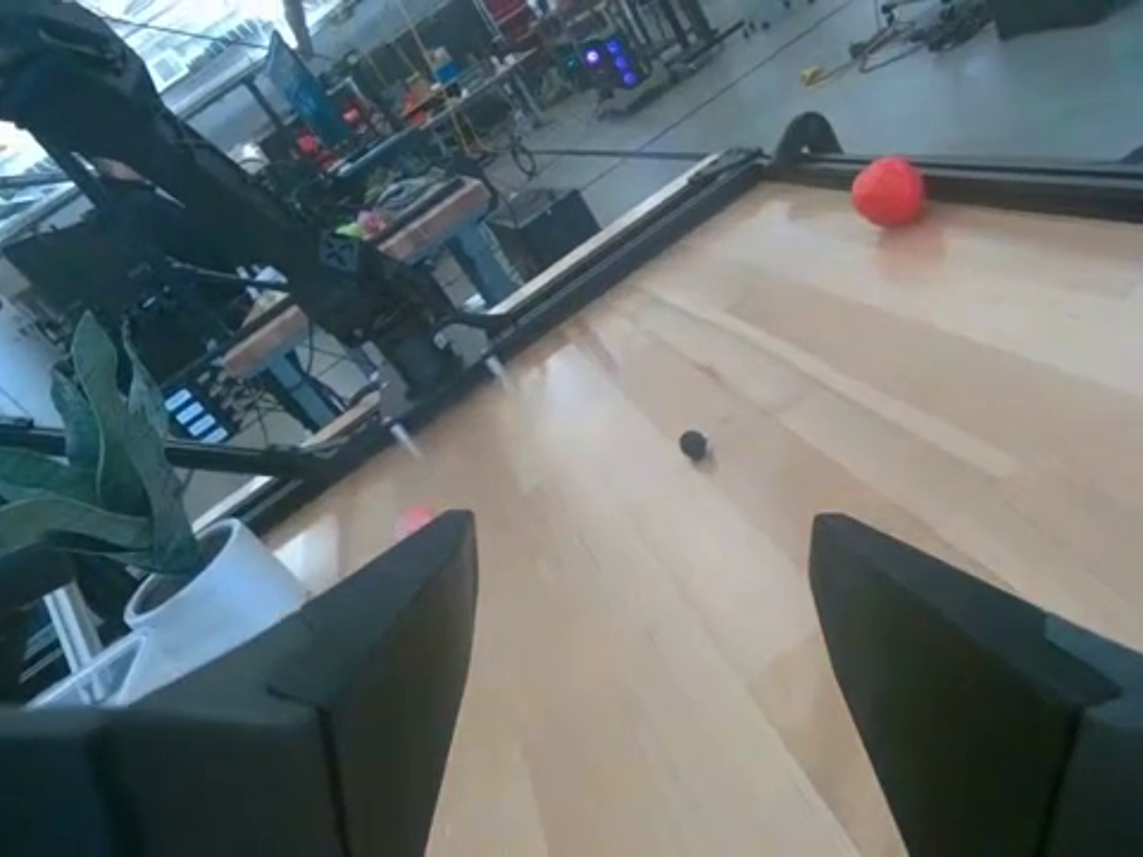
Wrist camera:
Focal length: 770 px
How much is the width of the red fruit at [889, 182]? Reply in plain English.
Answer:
The estimated width of the red fruit at [889, 182] is 1.7in.
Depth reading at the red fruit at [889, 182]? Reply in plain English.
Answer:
Along the camera's viewing axis, the red fruit at [889, 182] is 19.5in out.
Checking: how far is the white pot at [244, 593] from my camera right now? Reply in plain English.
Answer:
Relative to the camera, the white pot at [244, 593] sits at a depth of 20.1in.
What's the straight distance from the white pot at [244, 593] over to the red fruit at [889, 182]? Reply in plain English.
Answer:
distance from the white pot at [244, 593] to the red fruit at [889, 182] is roughly 19.8in
